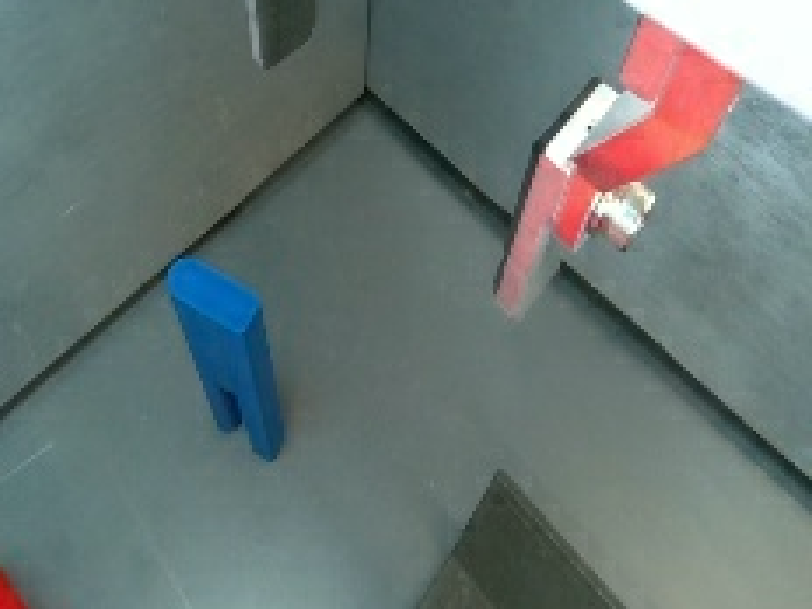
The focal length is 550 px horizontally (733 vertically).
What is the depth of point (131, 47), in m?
0.322
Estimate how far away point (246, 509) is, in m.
0.280
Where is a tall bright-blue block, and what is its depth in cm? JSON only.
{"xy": [225, 358], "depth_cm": 23.0}
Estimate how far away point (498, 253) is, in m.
0.352
